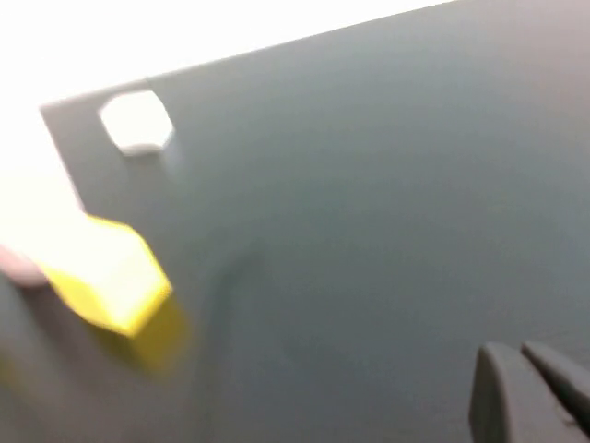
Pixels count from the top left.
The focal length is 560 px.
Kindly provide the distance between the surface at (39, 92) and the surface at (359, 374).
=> They're about 49.4 cm apart.
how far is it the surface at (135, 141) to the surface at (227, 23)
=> roughly 19.7 cm
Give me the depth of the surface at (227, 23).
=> The camera is 56.3 cm from the surface at (227, 23).
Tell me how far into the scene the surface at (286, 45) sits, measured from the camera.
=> 54.6 cm.
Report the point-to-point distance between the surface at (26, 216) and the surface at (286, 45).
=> Somewhere around 32.5 cm.
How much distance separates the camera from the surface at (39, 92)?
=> 57.9 cm.
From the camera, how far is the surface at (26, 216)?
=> That's 31.0 cm.
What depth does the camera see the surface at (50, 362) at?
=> 28.9 cm or so.
